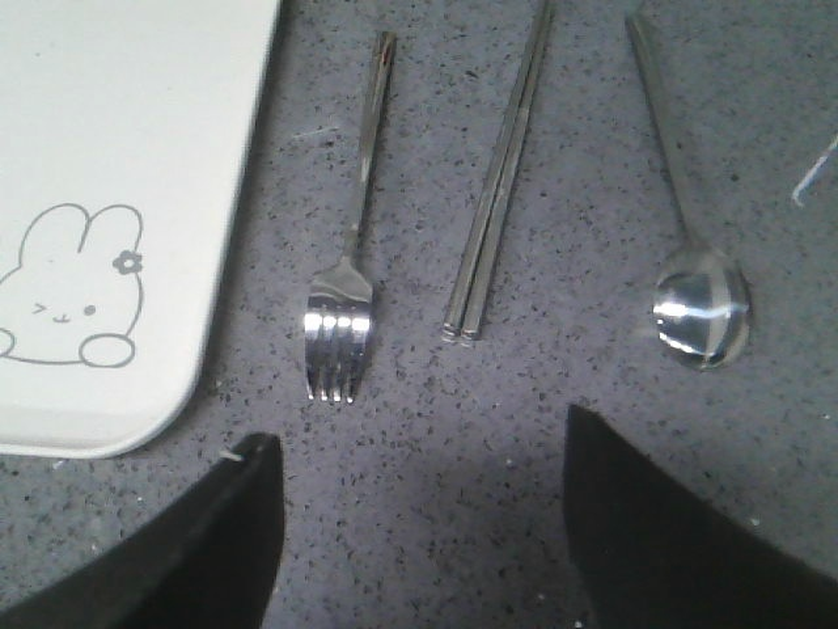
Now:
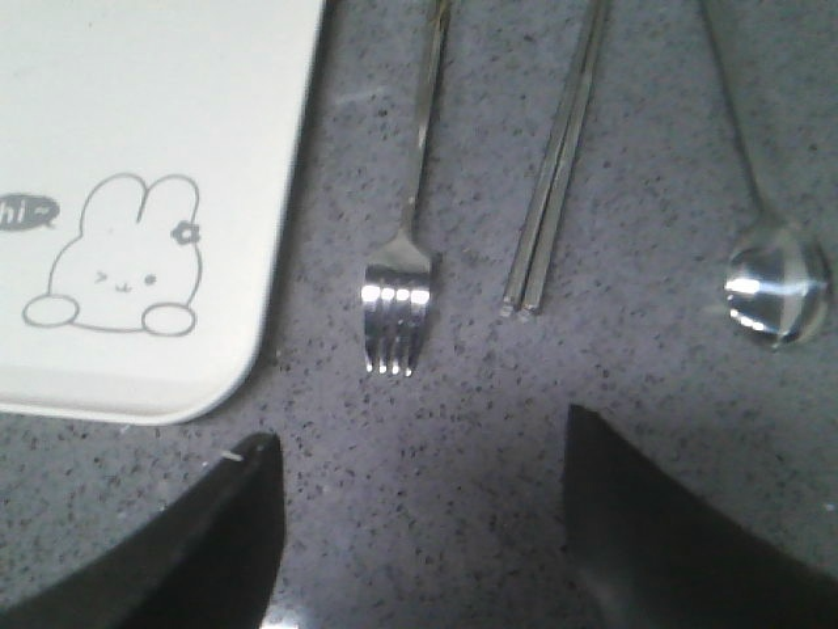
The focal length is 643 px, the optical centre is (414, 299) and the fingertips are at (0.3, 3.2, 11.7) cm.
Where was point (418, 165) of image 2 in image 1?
[362, 194]
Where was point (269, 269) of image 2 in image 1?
[211, 298]
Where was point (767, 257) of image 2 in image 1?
[694, 282]
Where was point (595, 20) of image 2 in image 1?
[533, 56]
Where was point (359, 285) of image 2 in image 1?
[301, 313]
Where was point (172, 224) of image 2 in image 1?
[114, 254]
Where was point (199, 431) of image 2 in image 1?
[135, 465]
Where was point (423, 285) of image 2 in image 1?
[365, 312]
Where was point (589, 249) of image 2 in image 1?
[527, 275]
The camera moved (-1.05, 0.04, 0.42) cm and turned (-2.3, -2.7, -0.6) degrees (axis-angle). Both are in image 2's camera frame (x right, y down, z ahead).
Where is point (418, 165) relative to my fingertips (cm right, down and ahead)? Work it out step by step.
Same point in image 1: (362, 194)
Lens distortion: small
With the camera's turn undone = (362, 194) rotated by (2.3, 2.7, 0.6) degrees = (393, 167)
Parallax in x = 393 - 418 = -25 px
Pixels from centre = 393 - 414 = -21 px
Depth = (focal length * move right - pixels from centre * move ahead) / parallax = (643 * (-1.05) - (-21) * 0.42) / (-25) = (-675.15 - (-8.82)) / (-25) = -666.33 / (-25) = 26.7 cm
Right of the camera = (x - centre x) * depth / focal length = (418 - 414) * 26.7 / 643 = 0.2 cm
Down from the camera = (y - centre y) * depth / focal length = (165 - 299) * 26.7 / 643 = -5.6 cm
From the fingertips = (right, down, depth) - fingertips = (0.2, -5.6, 26.7) - (0.3, 3.2, 11.7) = (-0.1, -8.8, 15.0) cm
Would closing now pinch that exact spot? no
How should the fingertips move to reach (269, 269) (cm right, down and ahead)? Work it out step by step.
Same point in image 1: (211, 298)
Lens distortion: small
With the camera's turn undone = (211, 298) rotated by (2.3, 2.7, 0.6) degrees = (244, 270)
Parallax in x = 244 - 269 = -25 px
Pixels from centre = 244 - 414 = -170 px
Depth = (focal length * move right - pixels from centre * move ahead) / parallax = (643 * (-1.05) - (-170) * 0.42) / (-25) = (-675.15 - (-71.4)) / (-25) = -603.75 / (-25) = 24.1 cm
Right of the camera = (x - centre x) * depth / focal length = (269 - 414) * 24.1 / 643 = -5.4 cm
Down from the camera = (y - centre y) * depth / focal length = (269 - 299) * 24.1 / 643 = -1.1 cm
From the fingertips = (right, down, depth) - fingertips = (-5.4, -1.1, 24.1) - (0.3, 3.2, 11.7) = (-5.7, -4.3, 12.4) cm
Would closing now pinch that exact spot? no
